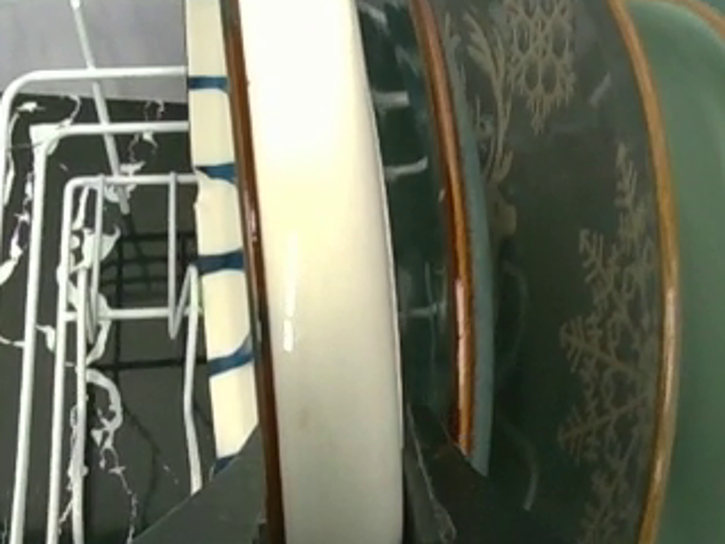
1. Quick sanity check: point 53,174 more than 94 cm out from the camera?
No
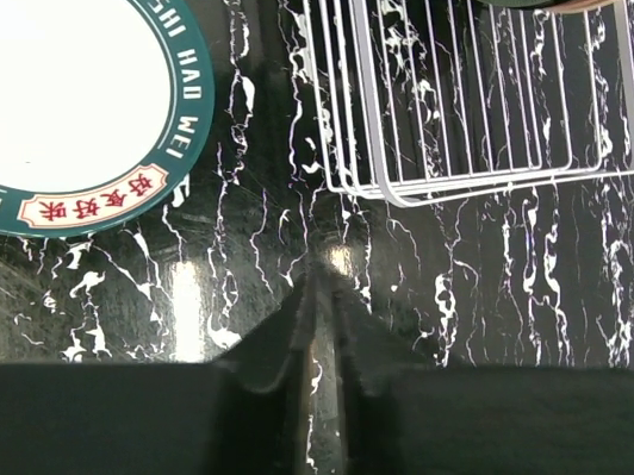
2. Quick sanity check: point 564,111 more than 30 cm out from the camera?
Yes
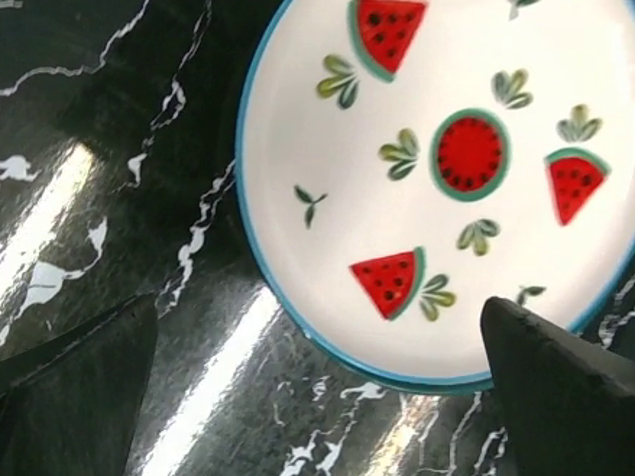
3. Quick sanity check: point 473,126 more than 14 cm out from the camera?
Yes
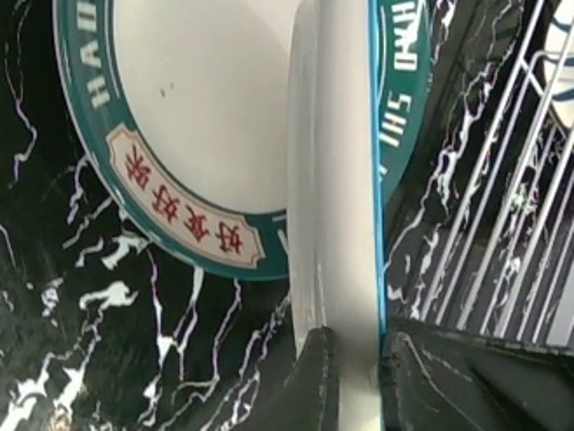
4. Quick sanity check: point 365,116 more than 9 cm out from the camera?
Yes
